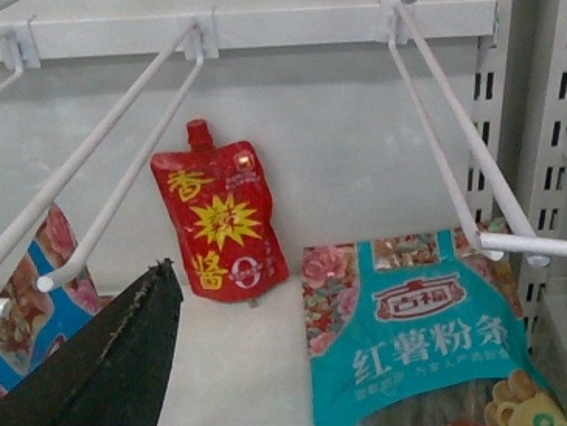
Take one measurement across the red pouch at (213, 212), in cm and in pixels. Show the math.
Real span ≈ 8.8 cm
Endpoints: (175, 225), (269, 194)
Apparent span = √((269 - 175)² + (225 - 194)²) = 99 px
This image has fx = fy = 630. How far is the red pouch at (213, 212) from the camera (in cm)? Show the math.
Depth = focal length · real span / apparent span = 630 · 8.8 / 99 = 56.0 cm
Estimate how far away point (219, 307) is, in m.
0.58
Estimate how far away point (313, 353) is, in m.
0.51
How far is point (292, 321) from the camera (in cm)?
56.4
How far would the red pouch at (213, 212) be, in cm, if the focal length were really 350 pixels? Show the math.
Depth = focal length · real span / apparent span = 350 · 8.8 / 99 = 31.1 cm
